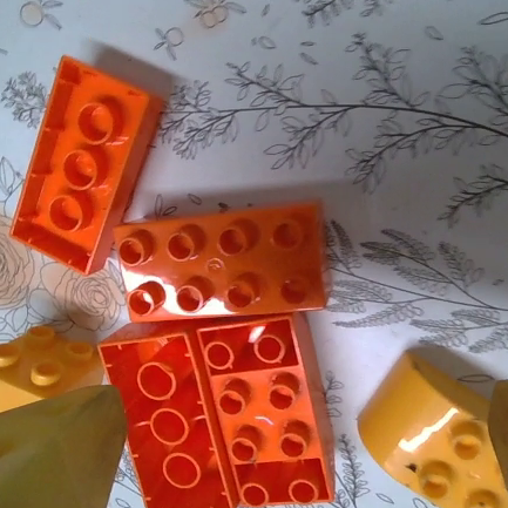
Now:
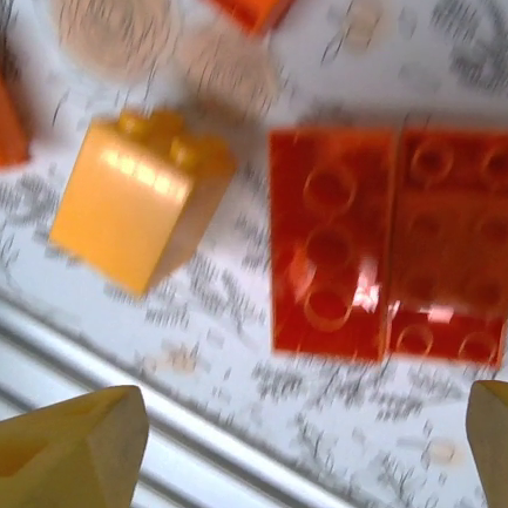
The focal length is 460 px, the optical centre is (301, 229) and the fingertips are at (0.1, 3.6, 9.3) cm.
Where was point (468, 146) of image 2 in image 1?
[243, 334]
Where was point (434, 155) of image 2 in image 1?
[221, 346]
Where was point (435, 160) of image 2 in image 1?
[223, 350]
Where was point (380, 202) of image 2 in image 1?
[195, 385]
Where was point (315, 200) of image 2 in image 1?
[148, 389]
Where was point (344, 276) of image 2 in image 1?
[187, 445]
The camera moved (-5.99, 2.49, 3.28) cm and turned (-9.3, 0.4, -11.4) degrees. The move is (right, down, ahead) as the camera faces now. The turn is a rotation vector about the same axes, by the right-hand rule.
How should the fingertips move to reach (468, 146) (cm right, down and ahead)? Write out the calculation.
Match in image 1: (243, 334)
Lens distortion: small
Corrected for the turn = (243, 334) rotated by (9.3, -0.4, 11.4) degrees = (229, 245)
Disparity in x = 229 − 468 = -239 px
Pixels from centre = 229 − 301 = -72 px
Depth = (focal length × move right − pixels from centre × move ahead) / disparity = (460 × (-5.99) − (-72) × 3.28) / (-239) = (-2755.4 − (-236.16)) / (-239) = -2519.24 / (-239) = 10.5 cm
Right of the camera = (x − centre x) × depth / focal length = (468 − 301) × 10.5 / 460 = 3.8 cm
Down from the camera = (y − centre y) × depth / focal length = (146 − 229) × 10.5 / 460 = -1.9 cm
From the fingertips = (right, down, depth) − fingertips = (3.8, -1.9, 10.5) − (0.1, 3.6, 9.3) = (3.7, -5.5, 1.2) cm
If I closed now, would that point be between the fingertips? no
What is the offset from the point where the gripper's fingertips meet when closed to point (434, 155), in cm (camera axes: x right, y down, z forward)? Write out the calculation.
Match in image 1: (221, 346)
Lens distortion: small
Corrected for the turn = (221, 346) rotated by (9.3, -0.4, 11.4) degrees = (206, 252)
Disparity in x = 206 − 434 = -228 px
Pixels from centre = 206 − 301 = -95 px
Depth = (focal length × move right − pixels from centre × move ahead) / disparity = (460 × (-5.99) − (-95) × 3.28) / (-228) = (-2755.4 − (-311.6)) / (-228) = -2443.8 / (-228) = 10.7 cm
Right of the camera = (x − centre x) × depth / focal length = (434 − 301) × 10.7 / 460 = 3.1 cm
Down from the camera = (y − centre y) × depth / focal length = (155 − 229) × 10.7 / 460 = -1.7 cm
From the fingertips = (right, down, depth) − fingertips = (3.1, -1.7, 10.7) − (0.1, 3.6, 9.3) = (3.0, -5.3, 1.4) cm
If I closed now, would that point be between the fingertips? no
